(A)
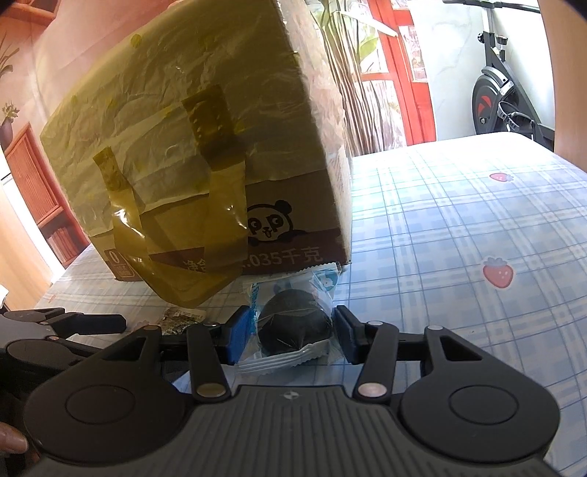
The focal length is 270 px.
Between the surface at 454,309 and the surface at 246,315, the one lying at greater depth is the surface at 454,309.
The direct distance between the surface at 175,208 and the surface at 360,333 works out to 0.167 m.
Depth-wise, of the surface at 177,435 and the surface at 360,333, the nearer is the surface at 177,435.
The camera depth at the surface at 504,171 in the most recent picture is 0.244 m.
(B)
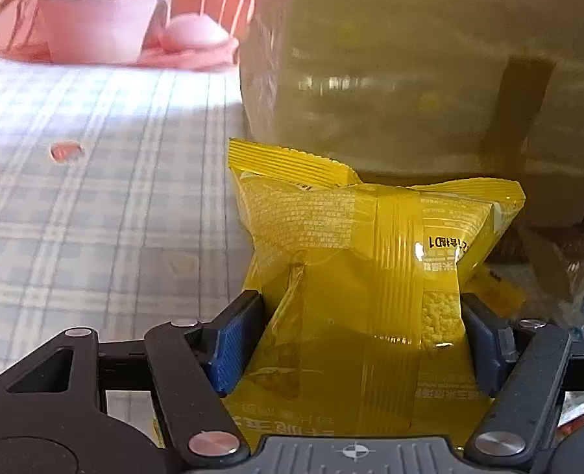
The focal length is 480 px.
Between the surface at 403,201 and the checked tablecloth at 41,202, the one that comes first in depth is the surface at 403,201.
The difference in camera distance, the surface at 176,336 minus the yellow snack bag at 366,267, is -0.025 m.
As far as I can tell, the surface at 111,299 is 0.251 m from the camera.
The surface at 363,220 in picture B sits 0.132 m from the camera.
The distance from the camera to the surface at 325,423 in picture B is 0.115 m.
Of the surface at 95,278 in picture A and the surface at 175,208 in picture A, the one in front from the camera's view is the surface at 175,208 in picture A.
